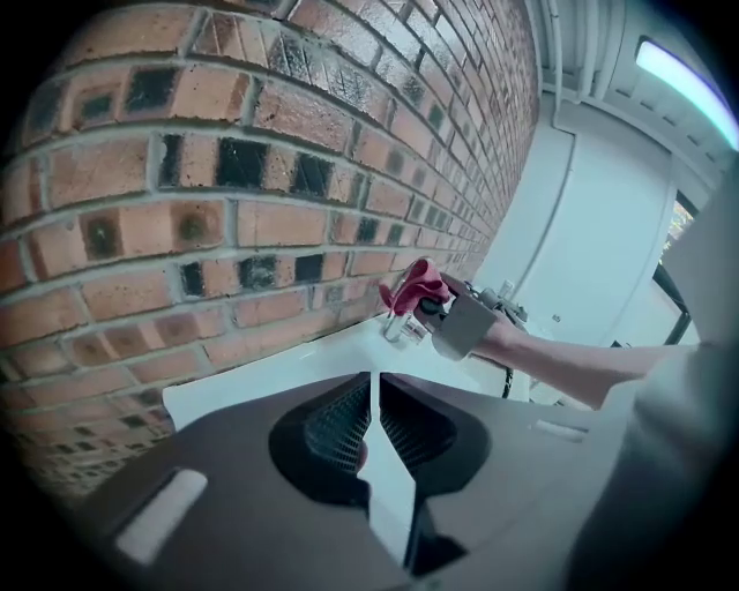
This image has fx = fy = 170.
Question: between the cloth at (415, 283) and the spot at pixel (281, 155) which is further from camera
Answer: the cloth at (415, 283)

Question: Tell me how far into the scene the faucet at (398, 329) sits, measured from the camera.
Answer: 447 mm

Question: For this image, determine the depth of the spot at pixel (263, 166).
Answer: 133 mm

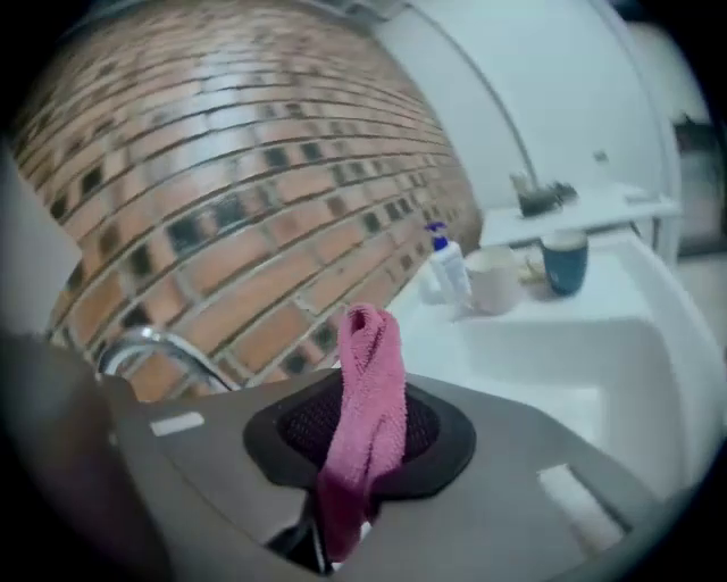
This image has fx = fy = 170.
Question: between the cloth at (366, 410) and the spot at pixel (524, 273) which is further from camera
Answer: the spot at pixel (524, 273)

Question: Tell me how far into the scene the spot at pixel (231, 191) sits, measured from the camera.
Answer: 195 mm

Question: For this image, determine the depth of the spot at pixel (423, 165).
Answer: 530 mm

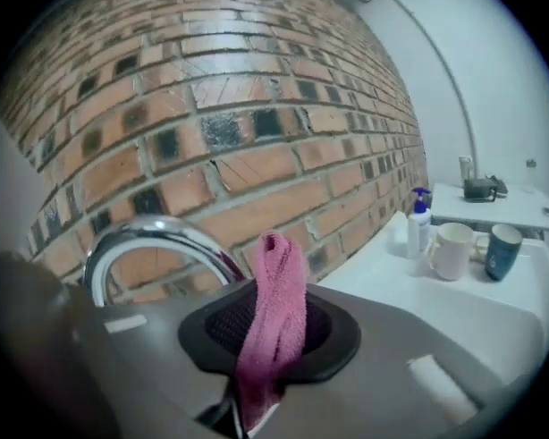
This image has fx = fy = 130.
Question: between the spot at pixel (291, 228) and the cloth at (279, 290) which is further from camera
Answer: the spot at pixel (291, 228)

Question: Tell me how far into the scene the faucet at (157, 236) sits, measured from the camera.
Answer: 71 mm

Question: For this image, determine the depth of the spot at pixel (355, 245).
Answer: 287 mm

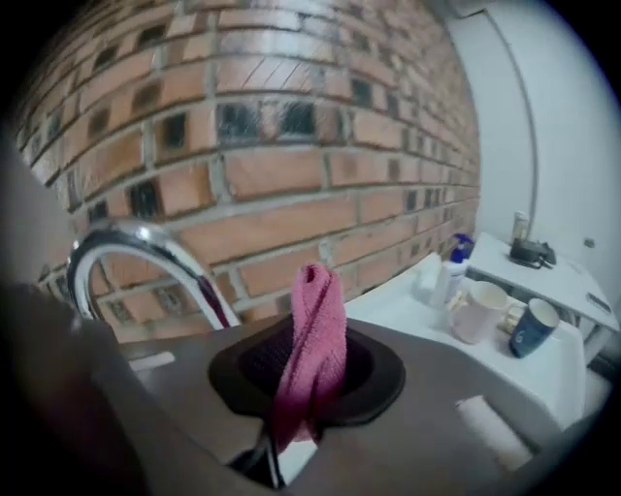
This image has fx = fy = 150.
Question: between the spot at pixel (175, 260) and the spot at pixel (408, 206) which is further from camera
Answer: the spot at pixel (408, 206)

Question: Tell me how far into the scene the spot at pixel (191, 319) sits, measured from the camera.
Answer: 158 mm

Question: For this image, determine the depth of the spot at pixel (320, 290).
Answer: 95 mm

